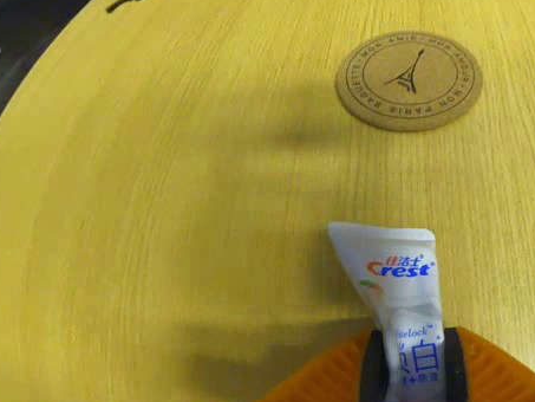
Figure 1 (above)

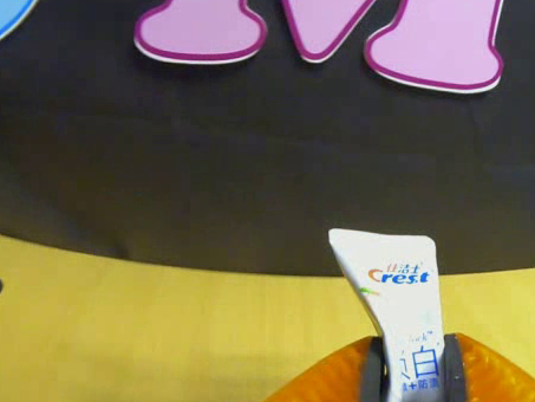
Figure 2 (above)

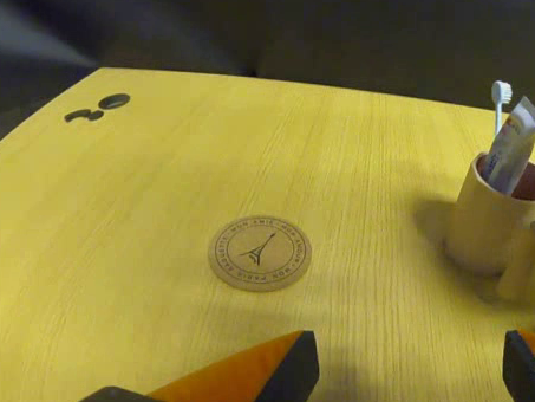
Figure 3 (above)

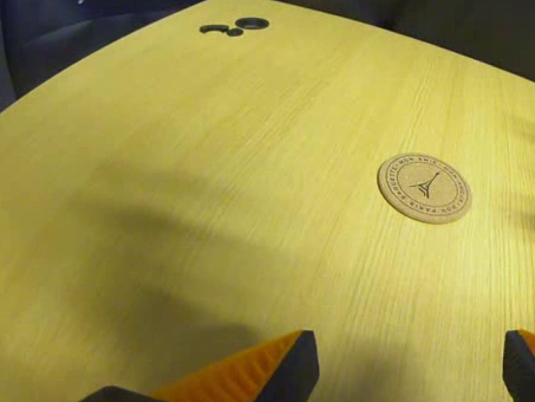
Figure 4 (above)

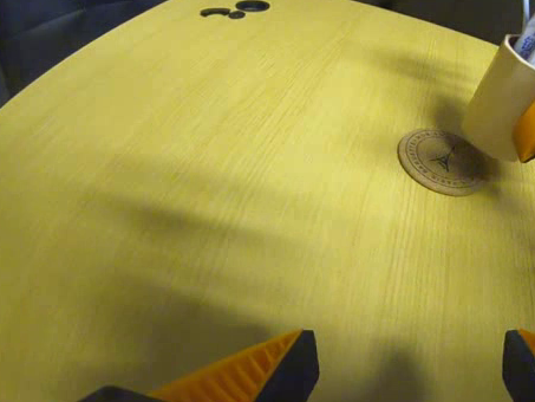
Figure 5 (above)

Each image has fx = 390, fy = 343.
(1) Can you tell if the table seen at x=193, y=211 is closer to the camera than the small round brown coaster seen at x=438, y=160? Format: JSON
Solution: {"answer": true}
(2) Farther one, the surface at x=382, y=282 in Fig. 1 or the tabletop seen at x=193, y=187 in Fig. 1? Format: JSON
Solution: {"answer": "tabletop seen at x=193, y=187 in Fig. 1"}
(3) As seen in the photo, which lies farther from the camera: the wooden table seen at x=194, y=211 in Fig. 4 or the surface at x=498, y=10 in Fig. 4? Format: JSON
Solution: {"answer": "surface at x=498, y=10 in Fig. 4"}
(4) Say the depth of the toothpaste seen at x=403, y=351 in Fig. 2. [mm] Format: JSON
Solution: {"answer_mm": 116}
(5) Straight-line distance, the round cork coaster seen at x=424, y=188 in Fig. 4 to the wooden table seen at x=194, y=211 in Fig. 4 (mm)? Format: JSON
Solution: {"answer_mm": 203}
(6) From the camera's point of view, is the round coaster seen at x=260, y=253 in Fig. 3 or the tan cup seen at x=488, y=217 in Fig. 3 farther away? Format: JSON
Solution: {"answer": "round coaster"}
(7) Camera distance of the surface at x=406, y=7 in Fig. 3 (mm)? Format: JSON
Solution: {"answer_mm": 433}
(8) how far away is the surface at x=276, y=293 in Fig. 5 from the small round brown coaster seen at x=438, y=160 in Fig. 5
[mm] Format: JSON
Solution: {"answer_mm": 211}
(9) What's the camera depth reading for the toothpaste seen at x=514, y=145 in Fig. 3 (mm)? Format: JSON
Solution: {"answer_mm": 225}
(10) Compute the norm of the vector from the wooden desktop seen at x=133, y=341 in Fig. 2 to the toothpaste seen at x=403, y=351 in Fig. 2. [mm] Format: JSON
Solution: {"answer_mm": 378}
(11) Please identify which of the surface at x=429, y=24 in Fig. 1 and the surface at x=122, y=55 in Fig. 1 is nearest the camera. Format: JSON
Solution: {"answer": "surface at x=429, y=24 in Fig. 1"}
